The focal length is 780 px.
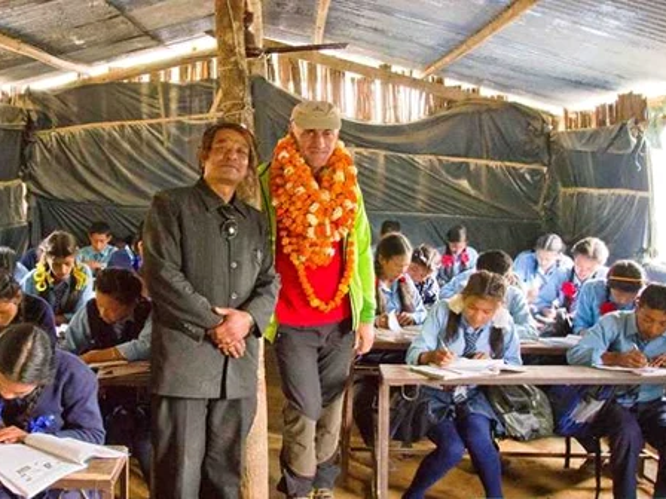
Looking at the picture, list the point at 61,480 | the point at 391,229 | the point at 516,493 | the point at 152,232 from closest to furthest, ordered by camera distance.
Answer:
the point at 61,480, the point at 152,232, the point at 516,493, the point at 391,229

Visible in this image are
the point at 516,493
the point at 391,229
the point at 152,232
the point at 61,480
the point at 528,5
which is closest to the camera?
the point at 61,480

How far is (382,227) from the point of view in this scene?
863 cm

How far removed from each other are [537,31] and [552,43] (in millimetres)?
324

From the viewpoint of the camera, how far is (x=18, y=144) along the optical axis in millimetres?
9474

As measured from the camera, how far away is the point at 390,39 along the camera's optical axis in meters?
8.14

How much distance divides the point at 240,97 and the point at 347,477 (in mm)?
2366

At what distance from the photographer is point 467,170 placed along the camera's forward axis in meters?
9.58

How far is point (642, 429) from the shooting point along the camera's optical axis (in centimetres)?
427

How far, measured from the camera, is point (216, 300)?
10.2ft

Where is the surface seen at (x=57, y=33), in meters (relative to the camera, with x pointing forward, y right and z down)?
(7.31, -2.63, -2.06)

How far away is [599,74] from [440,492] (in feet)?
14.3

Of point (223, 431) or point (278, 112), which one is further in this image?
point (278, 112)

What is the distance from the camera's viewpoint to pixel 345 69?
378 inches

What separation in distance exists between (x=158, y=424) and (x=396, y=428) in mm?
1519

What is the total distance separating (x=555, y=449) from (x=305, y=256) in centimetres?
288

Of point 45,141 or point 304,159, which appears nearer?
point 304,159

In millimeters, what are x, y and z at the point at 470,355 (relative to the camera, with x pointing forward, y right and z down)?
(4335, 746, 580)

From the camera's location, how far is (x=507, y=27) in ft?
20.9

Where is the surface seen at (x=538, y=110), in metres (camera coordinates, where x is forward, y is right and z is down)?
(9.59, 2.46, -1.67)

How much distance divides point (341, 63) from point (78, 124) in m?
3.32

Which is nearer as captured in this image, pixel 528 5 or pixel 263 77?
pixel 528 5

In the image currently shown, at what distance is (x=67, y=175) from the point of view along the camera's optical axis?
9.54 m
